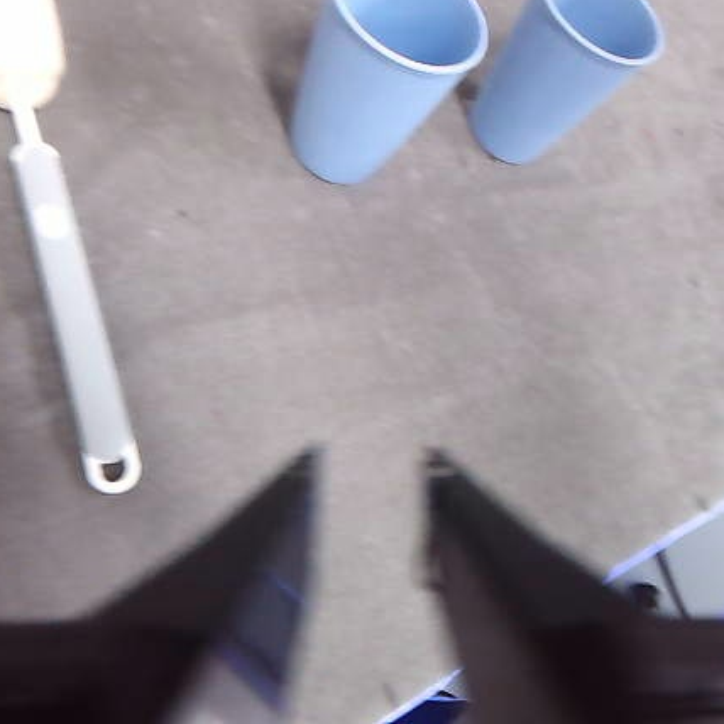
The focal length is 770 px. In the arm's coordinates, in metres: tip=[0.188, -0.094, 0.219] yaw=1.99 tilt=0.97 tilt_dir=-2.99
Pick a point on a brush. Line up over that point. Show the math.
Brush: pixel (39, 191)
Where the gripper would land: (171, 679)
Offset right in the picture: about -0.089 m
Offset up in the picture: about 0.196 m
Picture right, in the arm's axes = (cos(yaw), sin(yaw)) = (cos(1.99), sin(1.99)) = (-0.407, 0.913)
Picture up, in the arm's axes = (-sin(yaw), cos(yaw)) = (-0.913, -0.407)
Move = offset right * picture right + offset up * picture up = -0.089 * (-0.407, 0.913) + 0.196 * (-0.913, -0.407) = (-0.143, -0.161) m
Target = tip + move = (0.188, -0.094) + (-0.143, -0.161) = (0.045, -0.255) m
Length of the move = sqrt((-0.143)^2 + (-0.161)^2) = 0.215 m
Lined up before moving (within 0.02 m)? 0.215 >= 0.02, so no
